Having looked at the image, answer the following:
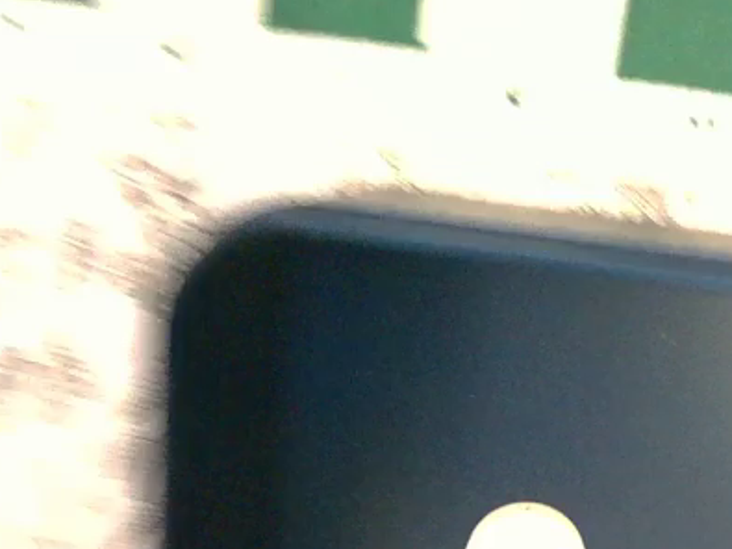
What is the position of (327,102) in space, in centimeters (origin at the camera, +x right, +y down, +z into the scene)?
(-0.7, -3.6, 17.7)

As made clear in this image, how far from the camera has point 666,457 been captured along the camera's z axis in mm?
166

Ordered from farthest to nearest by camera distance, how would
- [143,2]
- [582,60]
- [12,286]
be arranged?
[12,286]
[143,2]
[582,60]

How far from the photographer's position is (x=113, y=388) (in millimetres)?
206

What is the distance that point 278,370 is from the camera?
19.0 cm

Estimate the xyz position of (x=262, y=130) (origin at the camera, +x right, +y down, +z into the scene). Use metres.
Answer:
(-0.021, -0.031, 0.183)

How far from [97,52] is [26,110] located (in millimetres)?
23

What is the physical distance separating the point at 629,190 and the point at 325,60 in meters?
0.069

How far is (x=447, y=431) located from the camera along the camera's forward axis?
18.1 cm

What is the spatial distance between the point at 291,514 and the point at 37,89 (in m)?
0.113

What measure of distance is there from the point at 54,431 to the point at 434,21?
13.6cm

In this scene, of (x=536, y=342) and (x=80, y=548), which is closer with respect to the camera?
(x=536, y=342)

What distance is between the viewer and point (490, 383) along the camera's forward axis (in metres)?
0.176

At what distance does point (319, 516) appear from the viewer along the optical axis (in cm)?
19.4

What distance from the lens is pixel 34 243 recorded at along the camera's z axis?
206 millimetres

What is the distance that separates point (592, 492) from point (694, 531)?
0.025 metres

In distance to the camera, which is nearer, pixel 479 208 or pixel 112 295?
pixel 479 208

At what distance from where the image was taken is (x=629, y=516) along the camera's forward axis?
171 millimetres

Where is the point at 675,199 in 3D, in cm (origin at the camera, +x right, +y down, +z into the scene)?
(6.3, -1.6, 15.8)

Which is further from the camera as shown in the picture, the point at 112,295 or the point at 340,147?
the point at 112,295

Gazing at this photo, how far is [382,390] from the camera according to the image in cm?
18.4

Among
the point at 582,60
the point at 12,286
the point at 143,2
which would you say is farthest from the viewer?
the point at 12,286
